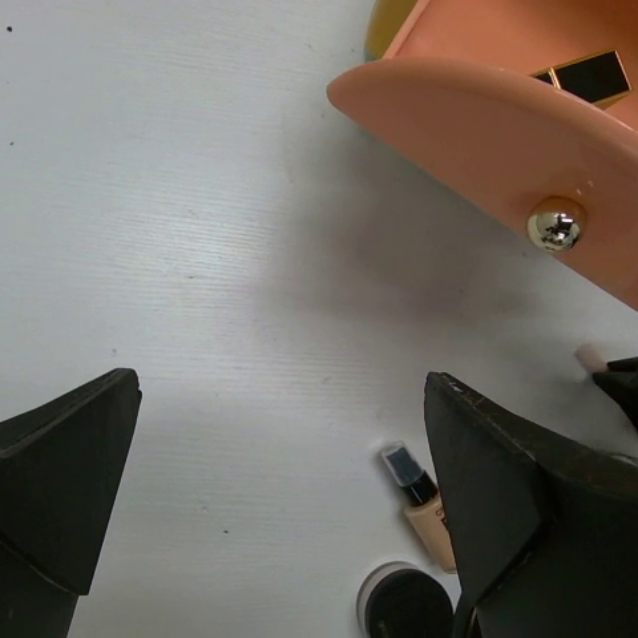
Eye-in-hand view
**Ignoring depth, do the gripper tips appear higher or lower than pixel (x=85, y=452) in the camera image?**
The gripper tips are higher in the camera image.

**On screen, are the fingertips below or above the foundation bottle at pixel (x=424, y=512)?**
The fingertips appear above the foundation bottle at pixel (x=424, y=512) in the photo.

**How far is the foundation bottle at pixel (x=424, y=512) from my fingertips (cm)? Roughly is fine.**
Distance from the fingertips to the foundation bottle at pixel (x=424, y=512): 25 cm.

